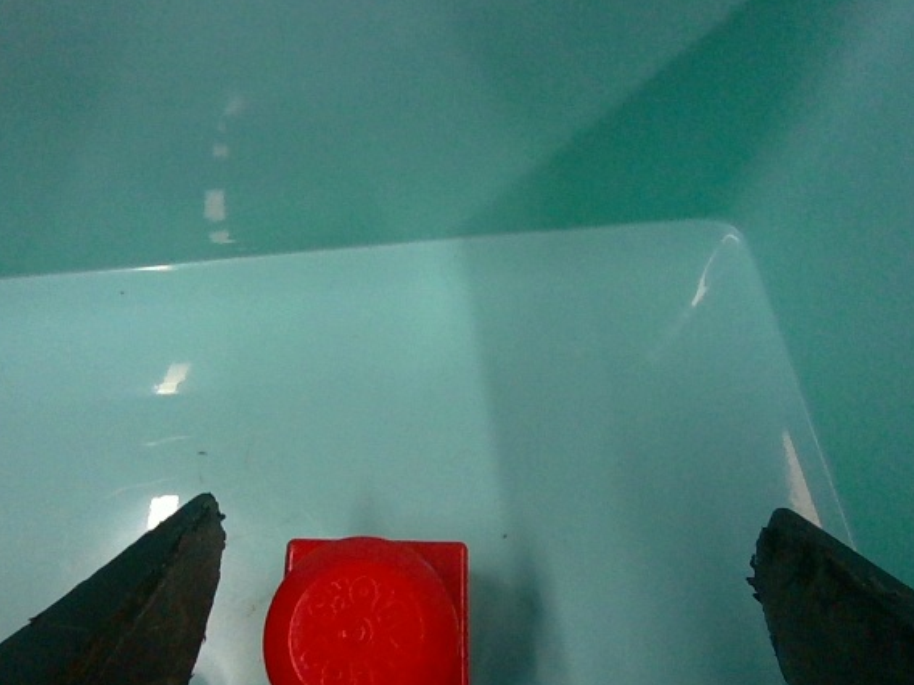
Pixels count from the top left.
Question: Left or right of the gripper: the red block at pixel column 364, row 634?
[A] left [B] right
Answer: A

